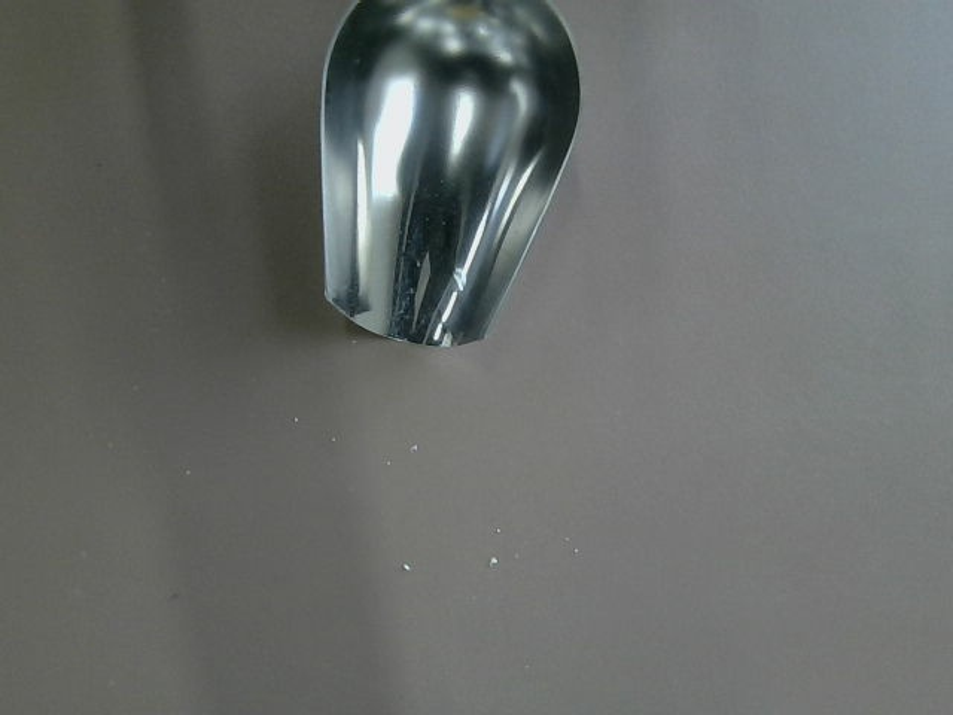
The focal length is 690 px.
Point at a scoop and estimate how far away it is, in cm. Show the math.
Location: (447, 164)
Endpoints: (322, 173), (560, 173)
Apparent size = 560 - 322 = 238 px
Real size ~ 9.3 cm
Distance = focal length * real size / apparent size = 690 * 9.3 / 238 = 27.0 cm
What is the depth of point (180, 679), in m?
0.31
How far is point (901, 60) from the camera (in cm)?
29.2
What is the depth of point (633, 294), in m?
0.30
